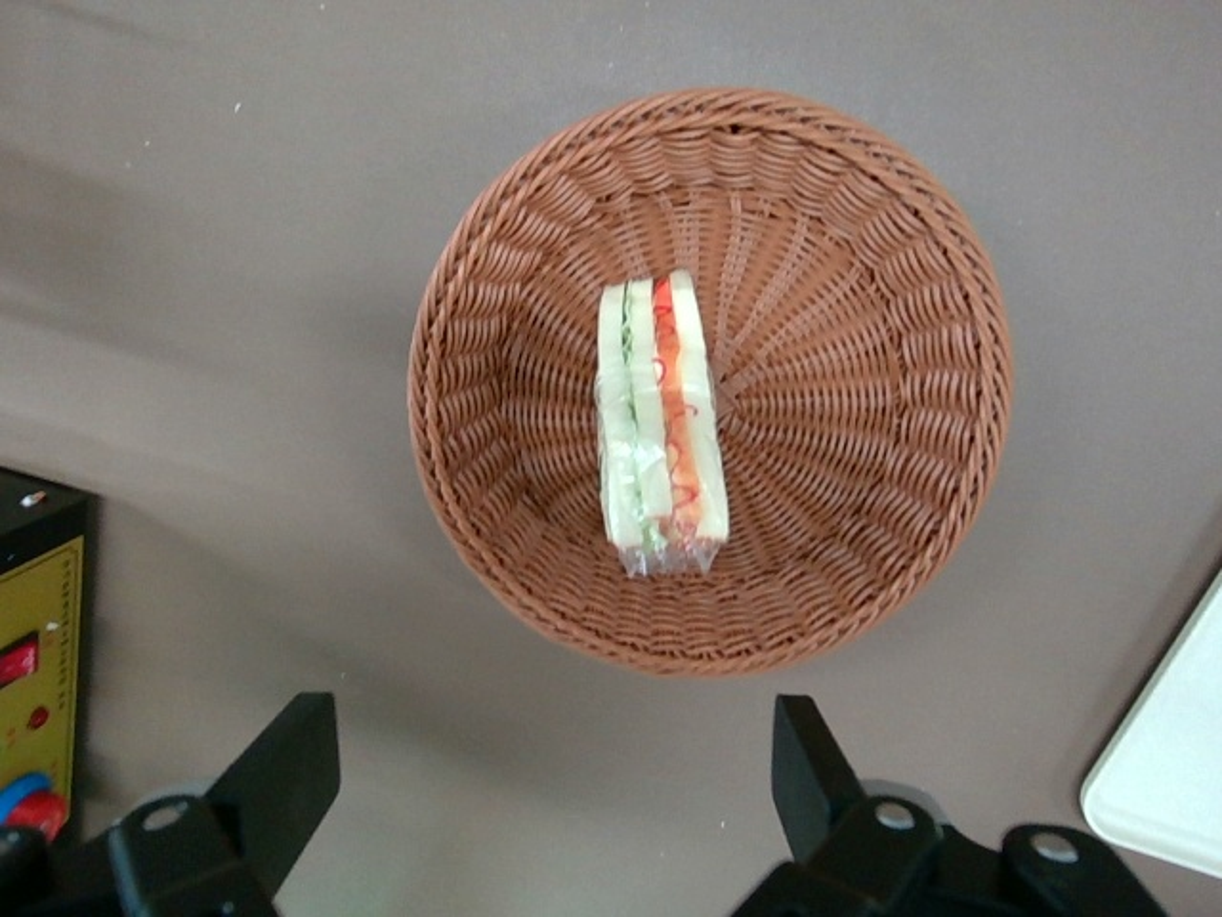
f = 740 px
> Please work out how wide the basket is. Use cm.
about 29.0 centimeters
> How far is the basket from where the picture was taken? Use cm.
about 38.2 centimeters
